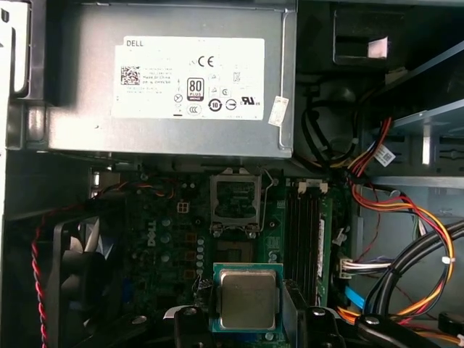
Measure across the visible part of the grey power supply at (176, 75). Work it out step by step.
Real size: about 12.2 cm
Edge pixels: (61, 72), (294, 79)
Size in pixels = sqrt((294 - 61)^2 + (79 - 72)^2) = 233 px
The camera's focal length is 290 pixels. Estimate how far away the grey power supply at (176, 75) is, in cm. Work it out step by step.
Depth = focal length * real size / size in pixels = 290 * 12.2 / 233 = 15.2 cm
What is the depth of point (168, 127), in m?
0.149
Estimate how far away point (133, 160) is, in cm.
26.8
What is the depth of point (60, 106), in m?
0.148
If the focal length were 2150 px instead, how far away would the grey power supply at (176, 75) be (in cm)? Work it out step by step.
Depth = focal length * real size / size in pixels = 2150 * 12.2 / 233 = 112.6 cm
